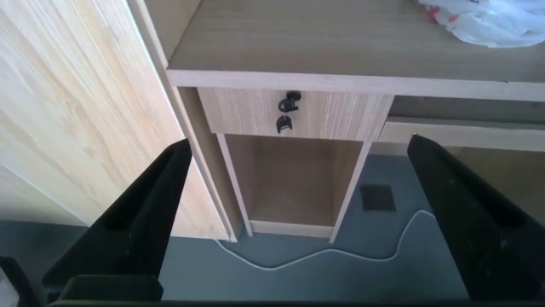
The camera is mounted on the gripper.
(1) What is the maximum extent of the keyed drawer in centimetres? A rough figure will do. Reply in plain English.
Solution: Around 30 cm, longest side.
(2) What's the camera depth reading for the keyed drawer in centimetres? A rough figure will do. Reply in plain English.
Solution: 47 cm.
